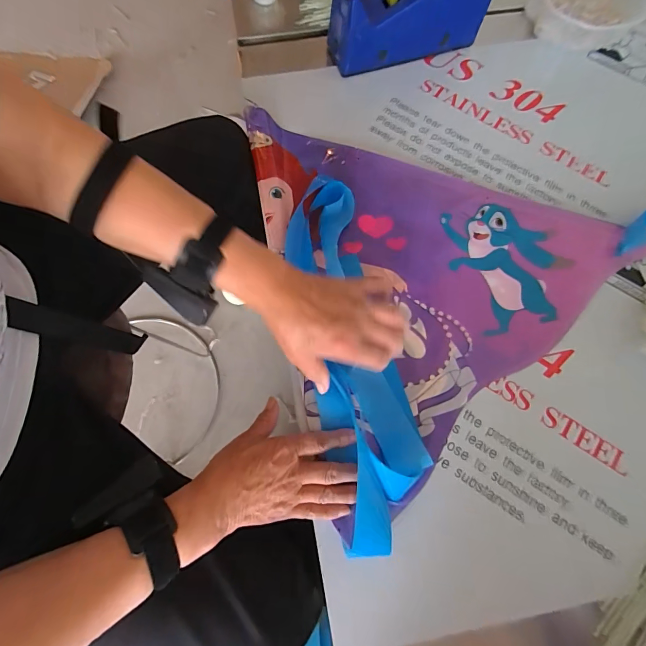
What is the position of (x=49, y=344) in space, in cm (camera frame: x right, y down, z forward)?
(-25.1, 1.9, 32.2)

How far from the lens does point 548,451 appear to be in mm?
405

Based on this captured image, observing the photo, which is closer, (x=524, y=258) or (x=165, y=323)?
(x=524, y=258)

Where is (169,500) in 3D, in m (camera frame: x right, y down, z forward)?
(-0.131, 0.148, 0.311)

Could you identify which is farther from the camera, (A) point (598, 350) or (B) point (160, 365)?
(B) point (160, 365)

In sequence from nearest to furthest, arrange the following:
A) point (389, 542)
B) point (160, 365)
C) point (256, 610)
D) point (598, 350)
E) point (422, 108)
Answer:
point (256, 610) < point (389, 542) < point (598, 350) < point (422, 108) < point (160, 365)

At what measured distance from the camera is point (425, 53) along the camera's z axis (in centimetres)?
48.9

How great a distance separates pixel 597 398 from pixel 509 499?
0.148 m

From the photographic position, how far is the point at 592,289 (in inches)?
17.25

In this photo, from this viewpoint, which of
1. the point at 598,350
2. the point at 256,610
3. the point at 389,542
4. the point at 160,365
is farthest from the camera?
the point at 160,365

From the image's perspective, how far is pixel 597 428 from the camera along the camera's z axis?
1.347 feet

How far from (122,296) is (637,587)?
0.620 meters

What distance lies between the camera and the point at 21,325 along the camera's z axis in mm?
298

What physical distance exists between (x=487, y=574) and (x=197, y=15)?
154.6 centimetres

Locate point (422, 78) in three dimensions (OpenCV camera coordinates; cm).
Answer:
(13.9, -34.7, 49.2)

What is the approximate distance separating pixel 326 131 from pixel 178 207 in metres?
0.280

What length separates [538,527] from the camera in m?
0.388

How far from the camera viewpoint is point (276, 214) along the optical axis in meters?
0.433

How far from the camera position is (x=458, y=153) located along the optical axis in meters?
0.472

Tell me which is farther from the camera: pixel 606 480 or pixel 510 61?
pixel 510 61

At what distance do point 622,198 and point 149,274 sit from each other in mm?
571

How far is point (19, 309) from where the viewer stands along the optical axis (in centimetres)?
29.5

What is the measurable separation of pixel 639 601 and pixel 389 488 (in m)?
0.259
